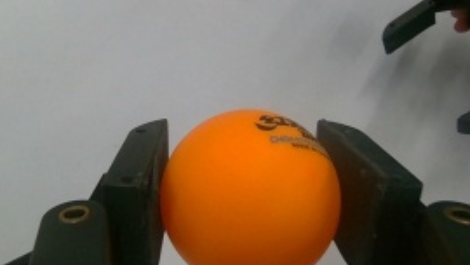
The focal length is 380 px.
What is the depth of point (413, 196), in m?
0.073
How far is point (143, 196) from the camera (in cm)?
7.5
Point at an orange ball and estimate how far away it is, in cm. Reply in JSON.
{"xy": [251, 185], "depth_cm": 7.8}
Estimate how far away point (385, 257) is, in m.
0.077
